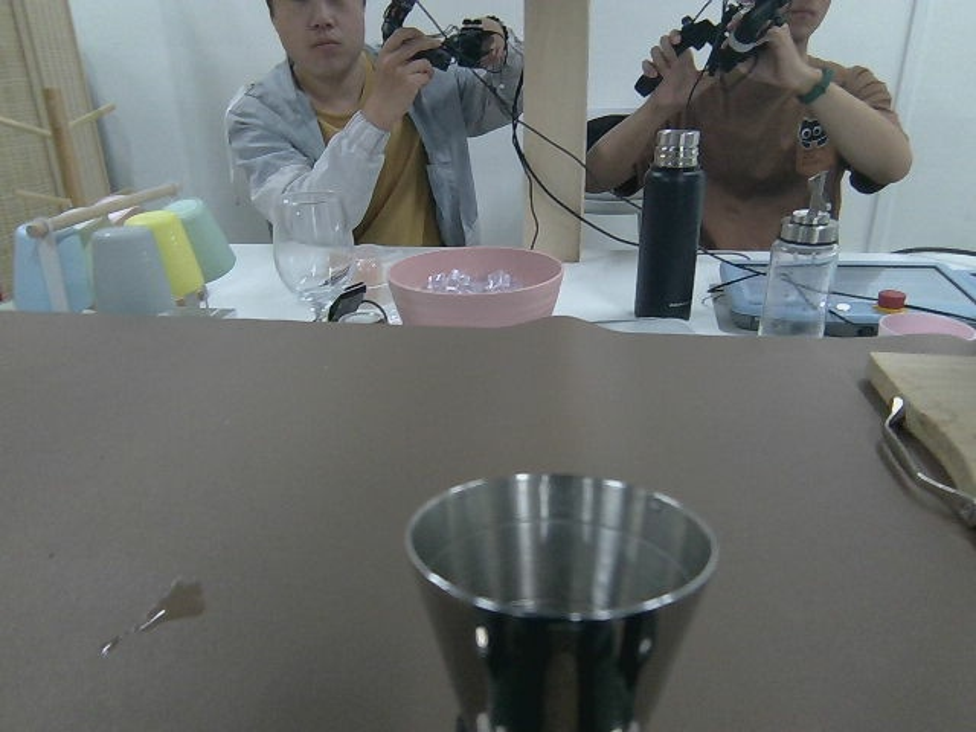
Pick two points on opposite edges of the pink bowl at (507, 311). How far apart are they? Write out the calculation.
True size ~ 17.5 cm
Edges: (389, 286), (558, 286)
Size in pixels = 558 - 389 = 169 px
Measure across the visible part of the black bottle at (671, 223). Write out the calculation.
True size ~ 6.6 cm
Edges: (642, 221), (698, 226)
Size in pixels = sqrt((698 - 642)**2 + (226 - 221)**2) = 56 px
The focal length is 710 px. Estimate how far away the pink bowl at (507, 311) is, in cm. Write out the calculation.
Distance = focal length * true size / size in pixels = 710 * 17.5 / 169 = 73.5 cm
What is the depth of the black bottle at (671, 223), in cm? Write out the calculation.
Distance = focal length * true size / size in pixels = 710 * 6.6 / 56 = 83.7 cm
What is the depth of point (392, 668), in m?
0.262
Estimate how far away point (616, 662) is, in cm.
15.6
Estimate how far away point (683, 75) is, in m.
1.201
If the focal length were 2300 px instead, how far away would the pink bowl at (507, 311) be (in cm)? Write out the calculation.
Distance = focal length * true size / size in pixels = 2300 * 17.5 / 169 = 238.2 cm
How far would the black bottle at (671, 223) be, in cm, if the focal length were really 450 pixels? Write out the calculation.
Distance = focal length * true size / size in pixels = 450 * 6.6 / 56 = 53.0 cm
